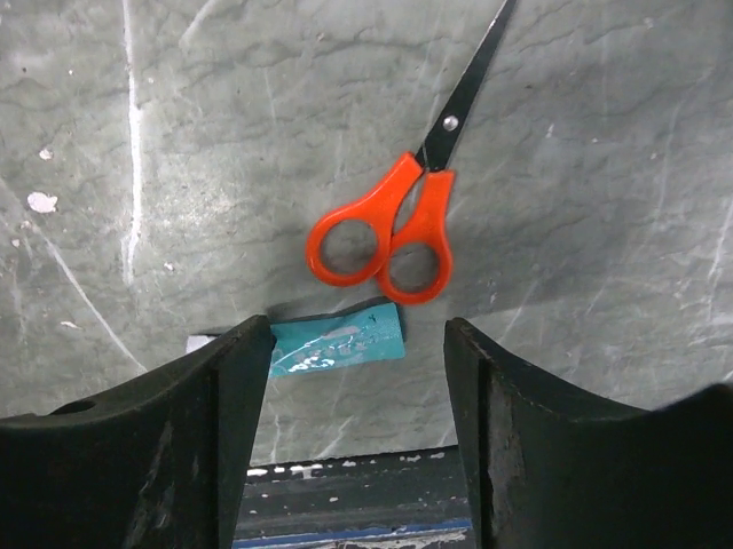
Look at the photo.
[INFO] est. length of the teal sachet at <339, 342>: 0.045 meters
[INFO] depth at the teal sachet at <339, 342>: 0.155 meters
